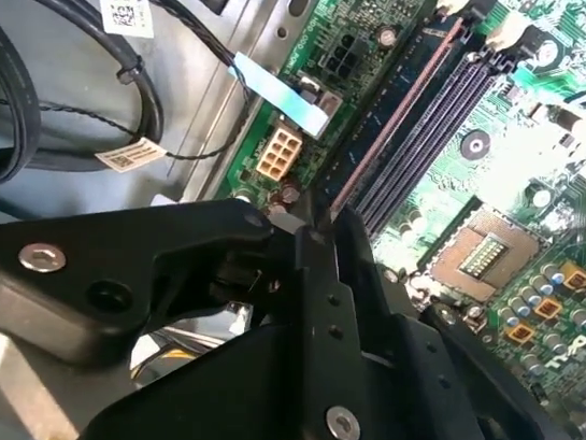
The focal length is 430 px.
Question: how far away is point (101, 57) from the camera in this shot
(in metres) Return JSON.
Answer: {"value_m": 0.170}

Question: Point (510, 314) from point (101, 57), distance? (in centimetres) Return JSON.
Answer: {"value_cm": 21.5}

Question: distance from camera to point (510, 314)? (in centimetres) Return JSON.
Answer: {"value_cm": 20.3}

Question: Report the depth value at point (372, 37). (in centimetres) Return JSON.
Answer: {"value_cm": 14.8}

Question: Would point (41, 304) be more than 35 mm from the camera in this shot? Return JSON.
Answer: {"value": true}

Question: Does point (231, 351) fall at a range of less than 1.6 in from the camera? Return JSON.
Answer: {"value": false}

